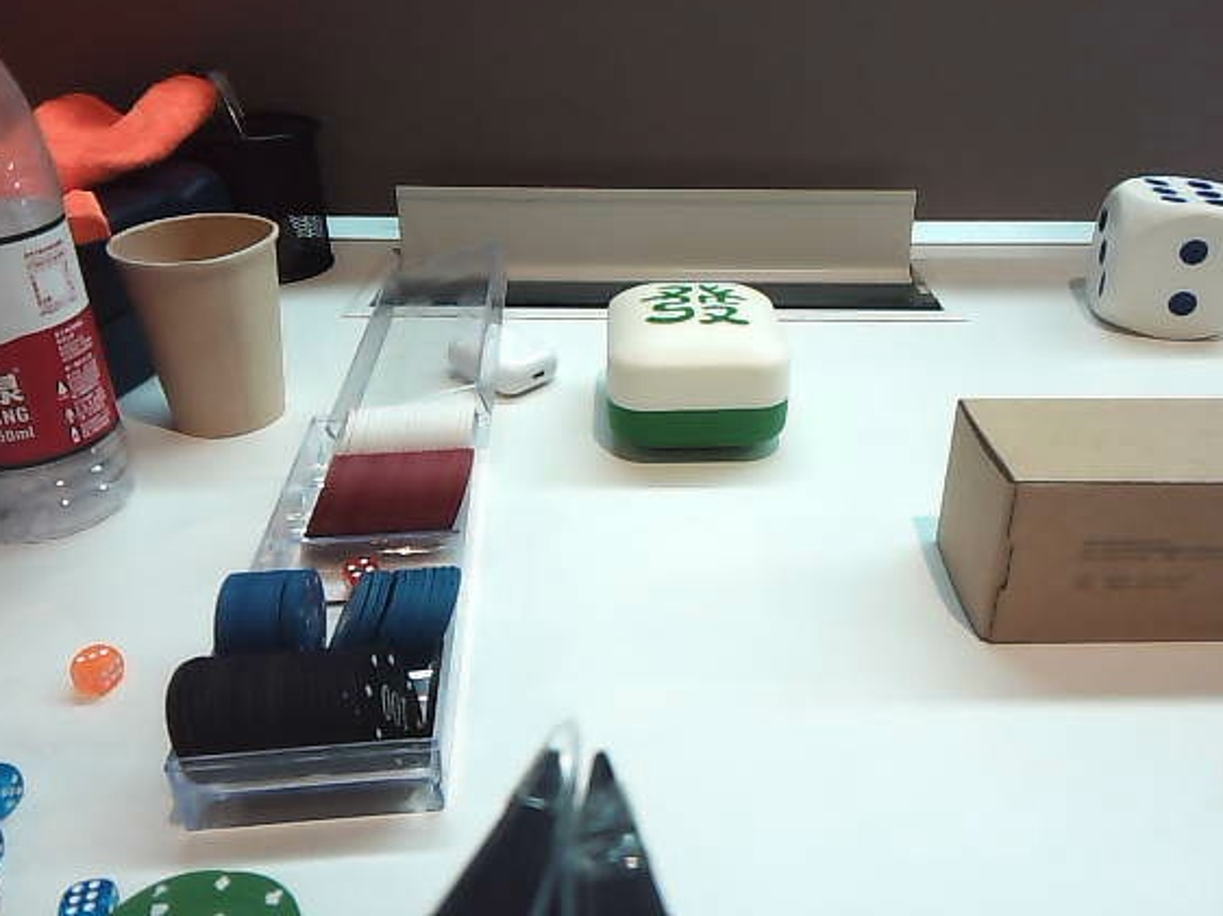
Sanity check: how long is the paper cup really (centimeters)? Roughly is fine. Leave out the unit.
11
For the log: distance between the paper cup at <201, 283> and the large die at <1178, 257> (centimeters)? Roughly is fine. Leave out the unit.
53
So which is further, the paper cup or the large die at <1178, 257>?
large die
